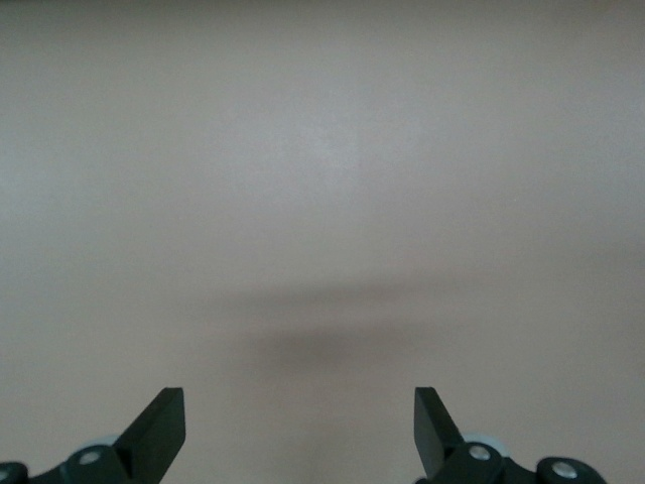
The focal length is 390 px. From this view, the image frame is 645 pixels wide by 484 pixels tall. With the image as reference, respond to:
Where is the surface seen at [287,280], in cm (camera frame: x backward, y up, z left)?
(-56.2, -4.9, 5.4)

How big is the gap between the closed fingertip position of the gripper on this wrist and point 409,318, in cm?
43.0

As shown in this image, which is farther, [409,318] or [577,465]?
[409,318]

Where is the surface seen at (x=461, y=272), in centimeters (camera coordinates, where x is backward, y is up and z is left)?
(-56.4, -3.8, -19.6)

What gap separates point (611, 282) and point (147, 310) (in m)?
0.678

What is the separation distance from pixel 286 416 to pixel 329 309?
180 millimetres

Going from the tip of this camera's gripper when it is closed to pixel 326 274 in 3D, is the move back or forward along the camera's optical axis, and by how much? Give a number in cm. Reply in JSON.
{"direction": "forward", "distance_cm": 39.7}

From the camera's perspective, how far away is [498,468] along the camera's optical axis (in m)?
0.097

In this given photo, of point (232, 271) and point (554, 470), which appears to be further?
point (232, 271)

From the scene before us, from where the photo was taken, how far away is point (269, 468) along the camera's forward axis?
1.959 feet

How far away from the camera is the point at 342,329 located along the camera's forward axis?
22.51 inches

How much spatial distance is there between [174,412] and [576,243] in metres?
0.595

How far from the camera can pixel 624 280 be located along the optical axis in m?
0.567

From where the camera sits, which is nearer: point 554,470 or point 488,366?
point 554,470

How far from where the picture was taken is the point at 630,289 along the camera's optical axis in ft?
1.866

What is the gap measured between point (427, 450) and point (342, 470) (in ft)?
1.787

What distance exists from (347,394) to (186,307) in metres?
0.270

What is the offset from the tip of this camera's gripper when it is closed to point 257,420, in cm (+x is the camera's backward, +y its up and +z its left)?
(-42.4, -20.2, 9.3)

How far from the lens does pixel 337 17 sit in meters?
0.513

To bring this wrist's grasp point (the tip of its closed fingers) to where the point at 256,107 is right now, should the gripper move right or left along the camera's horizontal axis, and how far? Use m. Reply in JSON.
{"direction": "left", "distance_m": 0.083}

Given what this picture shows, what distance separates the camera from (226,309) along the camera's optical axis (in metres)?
0.566

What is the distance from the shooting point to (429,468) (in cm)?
11.5

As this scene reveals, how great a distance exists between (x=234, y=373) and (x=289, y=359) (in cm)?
8.5

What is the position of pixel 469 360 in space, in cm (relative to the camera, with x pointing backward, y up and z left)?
(-58.0, -17.0, -21.4)

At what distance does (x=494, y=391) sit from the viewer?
1.922 feet
